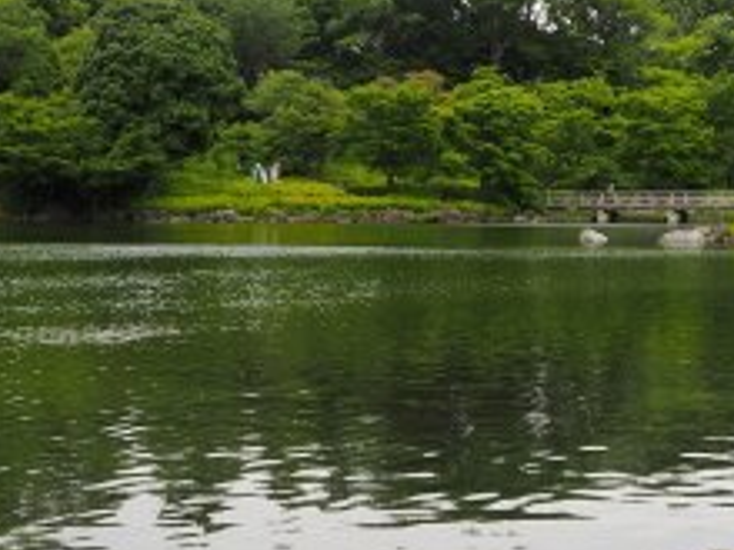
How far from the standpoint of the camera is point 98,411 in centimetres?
2335

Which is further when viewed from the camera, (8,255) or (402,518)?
(8,255)

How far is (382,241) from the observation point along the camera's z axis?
239 ft

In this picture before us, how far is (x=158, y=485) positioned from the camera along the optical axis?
1837cm

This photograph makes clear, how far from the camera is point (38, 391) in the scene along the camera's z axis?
2523 cm

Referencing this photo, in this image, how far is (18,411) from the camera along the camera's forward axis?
2329 centimetres

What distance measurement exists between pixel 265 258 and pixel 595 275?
13529 mm

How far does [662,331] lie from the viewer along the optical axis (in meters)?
34.9

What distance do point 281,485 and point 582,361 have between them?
39.7 ft

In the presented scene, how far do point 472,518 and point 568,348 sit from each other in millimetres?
14837

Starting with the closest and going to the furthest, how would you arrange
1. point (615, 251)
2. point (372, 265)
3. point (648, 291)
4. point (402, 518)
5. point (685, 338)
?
1. point (402, 518)
2. point (685, 338)
3. point (648, 291)
4. point (372, 265)
5. point (615, 251)

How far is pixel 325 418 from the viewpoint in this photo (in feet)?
75.9

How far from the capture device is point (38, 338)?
32336 millimetres

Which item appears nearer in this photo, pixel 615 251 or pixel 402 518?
pixel 402 518

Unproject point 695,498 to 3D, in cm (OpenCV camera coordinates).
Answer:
(364, 246, 1806)

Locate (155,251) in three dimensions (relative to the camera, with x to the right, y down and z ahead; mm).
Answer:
(-8577, -955, 63892)

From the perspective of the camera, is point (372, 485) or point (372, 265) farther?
point (372, 265)

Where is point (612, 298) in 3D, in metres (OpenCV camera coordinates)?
(6.53, 0.59, 42.91)

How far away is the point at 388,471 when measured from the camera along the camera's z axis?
19.3 m

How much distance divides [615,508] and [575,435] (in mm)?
4421

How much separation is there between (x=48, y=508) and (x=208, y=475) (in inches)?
97.5

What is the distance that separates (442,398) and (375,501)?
747 cm

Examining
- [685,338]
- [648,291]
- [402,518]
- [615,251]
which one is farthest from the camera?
[615,251]
